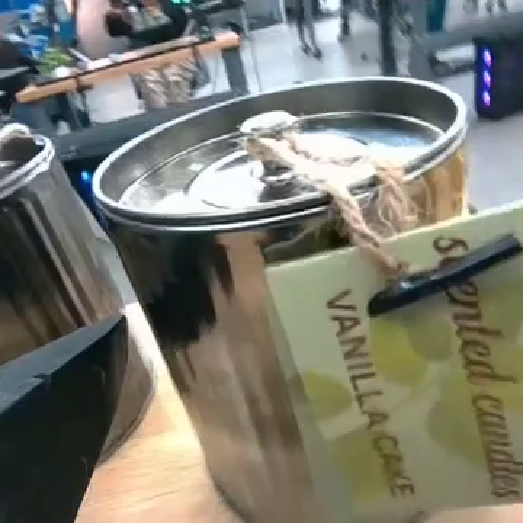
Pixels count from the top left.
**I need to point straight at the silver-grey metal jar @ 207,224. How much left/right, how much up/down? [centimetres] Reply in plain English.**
The planar move that aligns the end effector with the silver-grey metal jar @ 207,224 is 1.9 centimeters left and 3.5 centimeters up.

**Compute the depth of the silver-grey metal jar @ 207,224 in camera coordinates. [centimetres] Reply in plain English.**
The camera is separated from the silver-grey metal jar @ 207,224 by 8.0 centimeters.

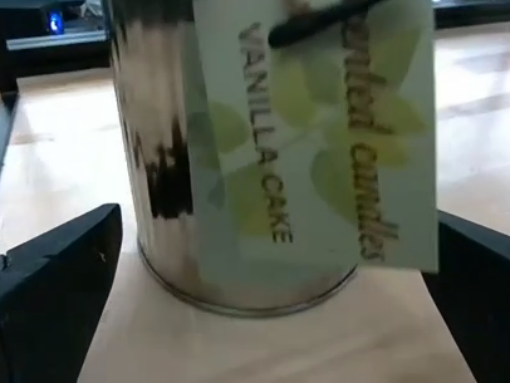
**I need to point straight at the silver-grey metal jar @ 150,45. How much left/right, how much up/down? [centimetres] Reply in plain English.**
The planar move that aligns the end effector with the silver-grey metal jar @ 150,45 is 2.7 centimeters left and 4.9 centimeters up.

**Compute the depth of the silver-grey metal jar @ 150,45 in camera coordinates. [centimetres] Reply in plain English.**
The camera is separated from the silver-grey metal jar @ 150,45 by 8.4 centimeters.

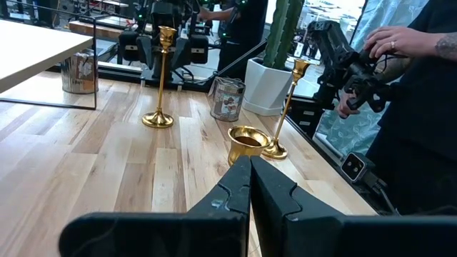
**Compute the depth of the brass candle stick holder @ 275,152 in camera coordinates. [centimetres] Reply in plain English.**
The camera is separated from the brass candle stick holder @ 275,152 by 49.3 centimeters.

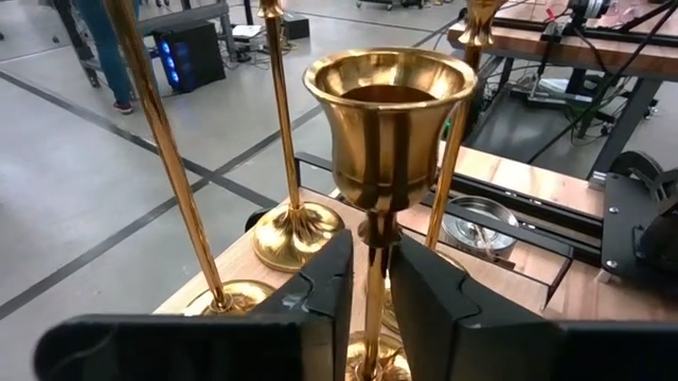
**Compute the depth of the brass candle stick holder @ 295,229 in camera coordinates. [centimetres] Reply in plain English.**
The camera is separated from the brass candle stick holder @ 295,229 by 23.8 centimeters.

